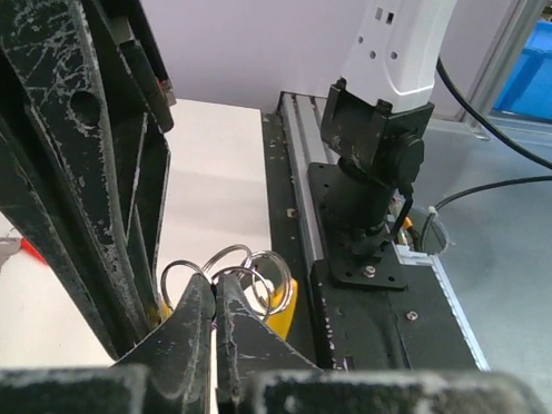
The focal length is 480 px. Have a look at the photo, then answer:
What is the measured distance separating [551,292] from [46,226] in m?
0.500

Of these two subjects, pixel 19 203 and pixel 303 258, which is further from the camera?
pixel 303 258

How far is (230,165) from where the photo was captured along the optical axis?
577 millimetres

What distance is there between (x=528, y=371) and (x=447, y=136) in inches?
16.74

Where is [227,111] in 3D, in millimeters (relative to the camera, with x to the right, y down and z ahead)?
(-71, -136, 694)

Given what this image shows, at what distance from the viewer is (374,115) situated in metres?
0.404

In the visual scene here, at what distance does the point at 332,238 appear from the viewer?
0.477 metres

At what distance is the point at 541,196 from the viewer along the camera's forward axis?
0.653 meters

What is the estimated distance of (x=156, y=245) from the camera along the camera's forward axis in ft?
0.553

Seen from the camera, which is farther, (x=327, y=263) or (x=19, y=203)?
(x=327, y=263)

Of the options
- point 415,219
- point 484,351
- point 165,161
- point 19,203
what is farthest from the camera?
point 415,219

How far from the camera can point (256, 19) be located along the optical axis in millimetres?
696

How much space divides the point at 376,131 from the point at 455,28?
40.4cm

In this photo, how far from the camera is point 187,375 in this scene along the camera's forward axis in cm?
7.2

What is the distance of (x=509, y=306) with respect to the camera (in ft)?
1.523

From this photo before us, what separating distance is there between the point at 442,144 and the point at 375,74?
0.364 m

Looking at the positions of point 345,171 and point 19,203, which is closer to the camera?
point 19,203

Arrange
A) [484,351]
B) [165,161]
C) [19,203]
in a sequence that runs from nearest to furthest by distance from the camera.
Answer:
[19,203] → [165,161] → [484,351]

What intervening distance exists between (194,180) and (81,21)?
0.430 m

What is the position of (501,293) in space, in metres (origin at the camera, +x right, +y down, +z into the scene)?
(0.213, 0.083, 0.479)

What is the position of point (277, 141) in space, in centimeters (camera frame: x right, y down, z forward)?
(0.0, -9.0, 67.5)

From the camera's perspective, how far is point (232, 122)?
2.186 feet

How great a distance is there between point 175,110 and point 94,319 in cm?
55.7
